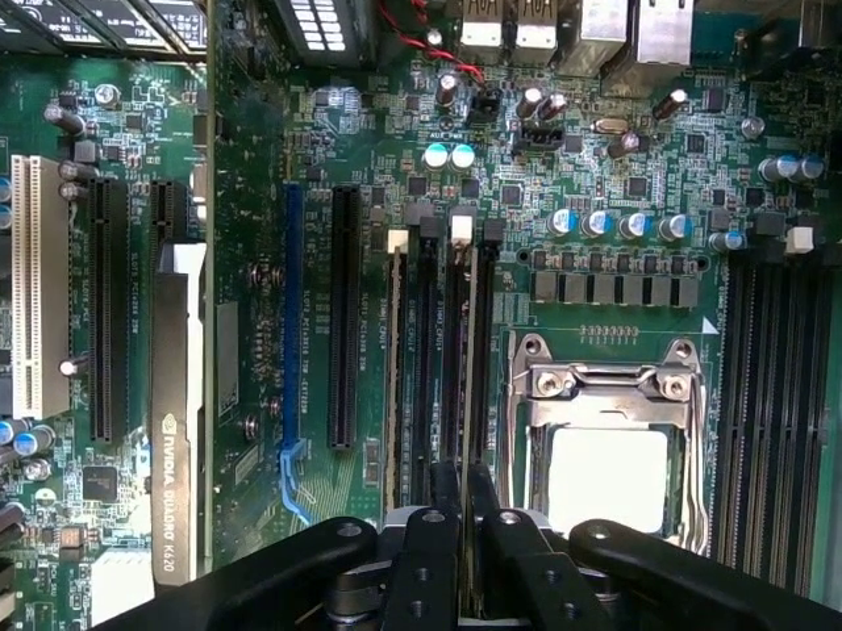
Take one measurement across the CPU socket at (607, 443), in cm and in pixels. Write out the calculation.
Real size ≈ 6.7 cm
Endpoints: (527, 441), (703, 446)
Size in the image = sqrt((703 - 527)^2 + (446 - 441)^2) = 176 px
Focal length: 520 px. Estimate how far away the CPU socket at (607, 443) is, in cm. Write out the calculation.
Distance = focal length * real size / size in the image = 520 * 6.7 / 176 = 19.8 cm
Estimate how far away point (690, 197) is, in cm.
18.7
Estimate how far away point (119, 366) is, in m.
0.18
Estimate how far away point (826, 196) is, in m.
0.19
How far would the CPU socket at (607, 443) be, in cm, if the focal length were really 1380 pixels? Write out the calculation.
Distance = focal length * real size / size in the image = 1380 * 6.7 / 176 = 52.5 cm
